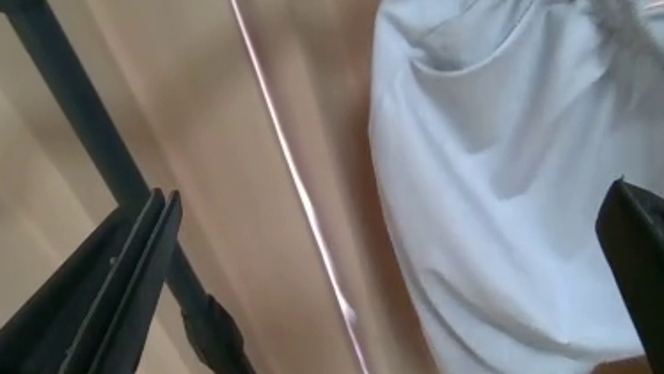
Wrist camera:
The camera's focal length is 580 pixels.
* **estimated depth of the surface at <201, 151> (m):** 0.587
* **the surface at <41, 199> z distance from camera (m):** 0.534
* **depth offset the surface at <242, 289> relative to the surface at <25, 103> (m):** 0.203
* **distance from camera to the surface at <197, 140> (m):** 0.580
